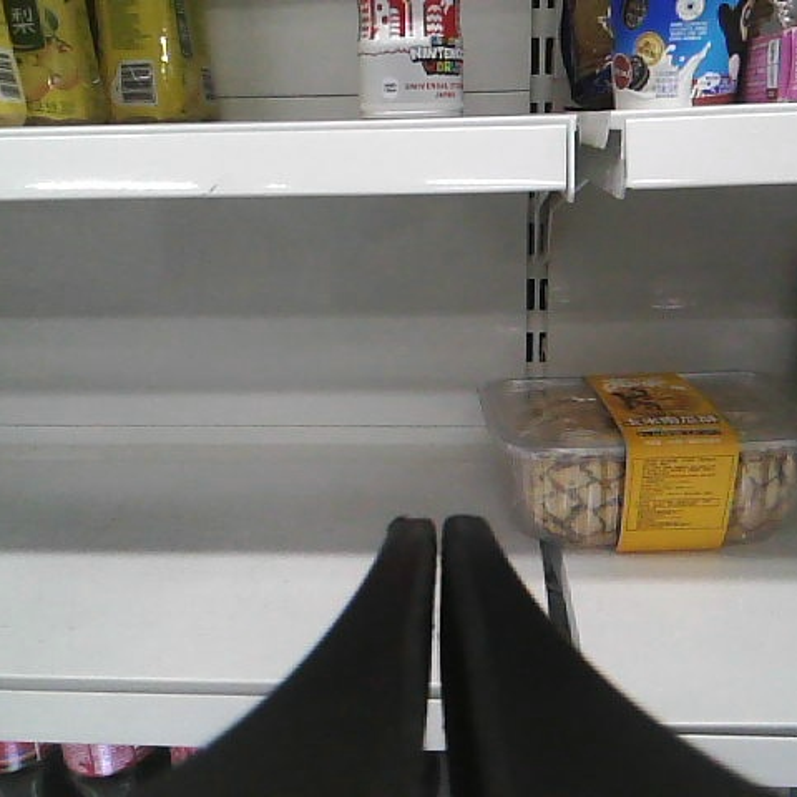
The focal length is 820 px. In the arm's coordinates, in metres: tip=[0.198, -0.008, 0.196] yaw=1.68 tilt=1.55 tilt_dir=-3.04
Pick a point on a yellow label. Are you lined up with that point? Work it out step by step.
Yellow label: at (681, 449)
Spot straight below the gripper: below the picture
Error right in the picture ≈ 0.157 m
Error up in the picture ≈ 0.368 m
Picture right, in the arm's axes = (cos(yaw), sin(yaw)) = (cos(1.68), sin(1.68)) = (-0.109, 0.994)
Picture up, in the arm's axes = (-sin(yaw), cos(yaw)) = (-0.994, -0.109)
Move = error right · picture right + error up · picture up = 0.157 · (-0.109, 0.994) + 0.368 · (-0.994, -0.109) = (-0.383, 0.116) m
Target = tip + move = (0.198, -0.008) + (-0.383, 0.116) = (-0.185, 0.108) m
Distance to move = √((-0.383)² + 0.116²) = 0.400 m
Lined up (within 0.02 m)? 0.400 ≥ 0.02, so no
